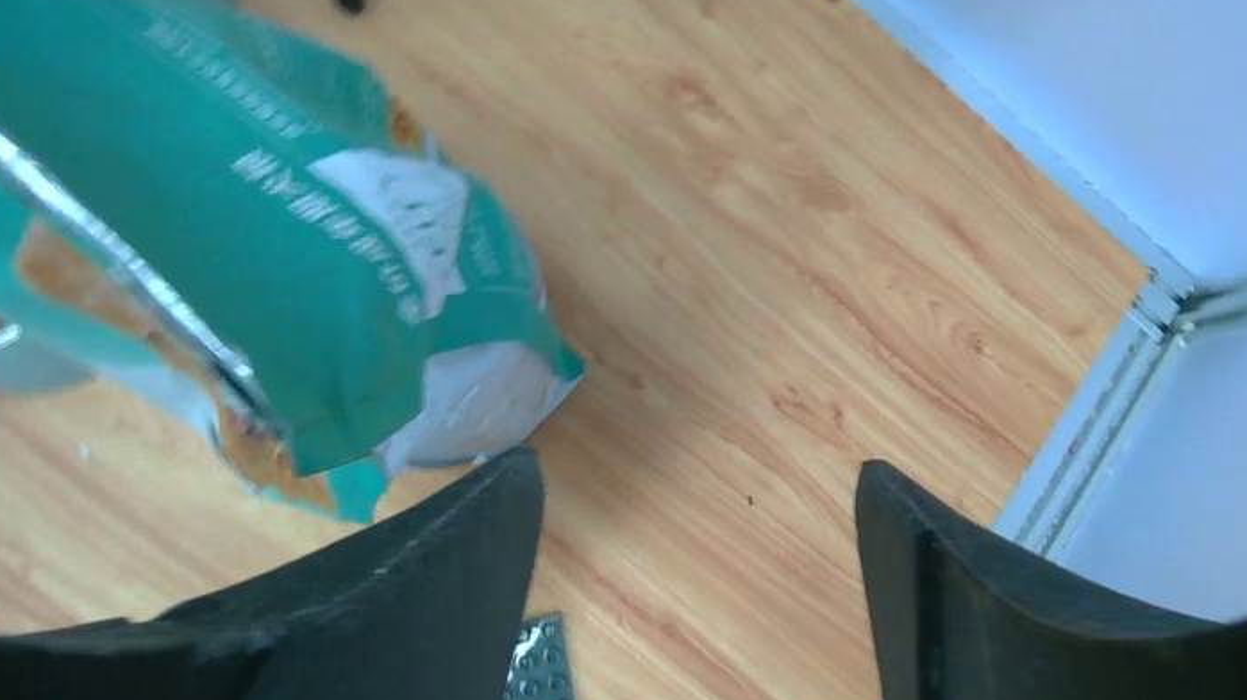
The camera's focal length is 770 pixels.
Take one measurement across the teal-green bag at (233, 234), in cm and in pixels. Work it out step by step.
Physical span ≈ 14.6 cm
Edge pixels: (136, 385), (348, 59)
Apparent span = √((348 − 136)² + (385 − 59)²) = 389 px
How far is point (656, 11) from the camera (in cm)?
54.7
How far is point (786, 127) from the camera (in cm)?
55.8
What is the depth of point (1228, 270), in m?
0.61
